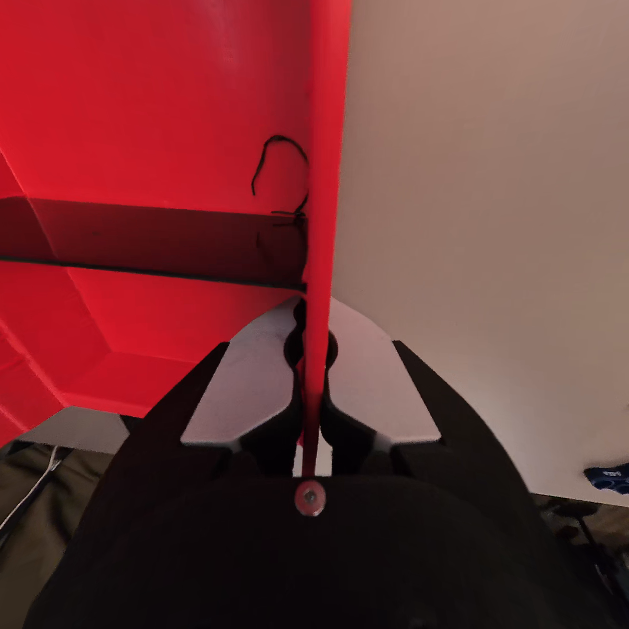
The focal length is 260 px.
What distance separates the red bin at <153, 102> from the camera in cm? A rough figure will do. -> 12 cm
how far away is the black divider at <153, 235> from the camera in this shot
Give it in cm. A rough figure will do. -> 12 cm
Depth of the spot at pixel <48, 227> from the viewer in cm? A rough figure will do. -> 13 cm
